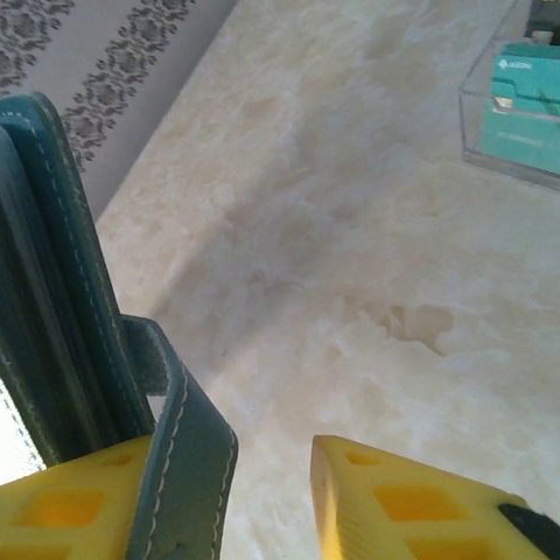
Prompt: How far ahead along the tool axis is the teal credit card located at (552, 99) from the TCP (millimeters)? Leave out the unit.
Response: 183

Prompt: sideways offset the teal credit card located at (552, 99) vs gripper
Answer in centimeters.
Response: 16.2 to the right

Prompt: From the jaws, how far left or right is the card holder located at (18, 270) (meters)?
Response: 0.033 to the left

